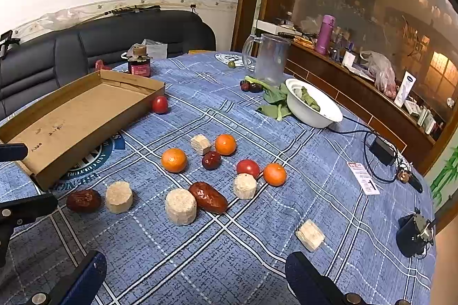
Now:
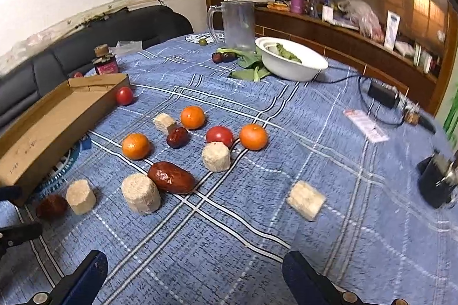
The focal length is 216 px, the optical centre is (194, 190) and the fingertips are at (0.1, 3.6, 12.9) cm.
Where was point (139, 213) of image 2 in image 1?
[176, 223]
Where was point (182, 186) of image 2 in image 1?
[218, 207]
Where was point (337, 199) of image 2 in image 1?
[331, 238]
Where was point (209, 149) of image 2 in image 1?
[240, 179]
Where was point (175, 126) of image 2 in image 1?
[210, 149]
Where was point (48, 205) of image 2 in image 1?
[84, 200]
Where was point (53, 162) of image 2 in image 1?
[83, 153]
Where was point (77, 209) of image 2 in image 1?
[115, 208]
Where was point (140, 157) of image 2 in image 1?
[177, 171]
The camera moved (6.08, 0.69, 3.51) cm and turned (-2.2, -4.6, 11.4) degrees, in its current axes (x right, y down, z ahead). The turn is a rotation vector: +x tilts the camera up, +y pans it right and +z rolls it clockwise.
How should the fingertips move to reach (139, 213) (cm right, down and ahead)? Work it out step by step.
In image 1: (176, 223)
Lens distortion: small
Corrected for the turn = (176, 223) rotated by (2.2, 4.6, -11.4) degrees = (199, 216)
Disparity in x = 199 - 139 = 60 px
Pixels from centre = 199 - 194 = 5 px
Depth = (focal length × move right - pixels from centre × move ahead) / disparity = (216 × 6.08 - 5 × 3.51) / 60 = (1313.28 - 17.55) / 60 = 1295.73 / 60 = 21.6 cm
Right of the camera ≈ -5.6 cm
Down from the camera ≈ 2.4 cm
Offset = (right, down, depth) - fingertips = (-5.6, 2.4, 21.6) - (0.1, 3.6, 12.9) = (-5.7, -1.2, 8.7) cm
Between the fingers? no
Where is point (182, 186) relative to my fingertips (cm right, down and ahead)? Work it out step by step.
In image 1: (218, 207)
Lens distortion: small
Corrected for the turn = (218, 207) rotated by (2.2, 4.6, -11.4) degrees = (238, 192)
Disparity in x = 238 - 182 = 56 px
Pixels from centre = 238 - 194 = 44 px
Depth = (focal length × move right - pixels from centre × move ahead) / disparity = (216 × 6.08 - 44 × 3.51) / 56 = (1313.28 - 154.44) / 56 = 1158.84 / 56 = 20.7 cm
Right of the camera = (x - centre x) × depth / focal length = (182 - 194) × 20.7 / 216 = -1.1 cm
Down from the camera = (y - centre y) × depth / focal length = (186 - 190) × 20.7 / 216 = -0.4 cm
Offset = (right, down, depth) - fingertips = (-1.1, -0.4, 20.7) - (0.1, 3.6, 12.9) = (-1.2, -4.0, 7.8) cm
Between the fingers? no
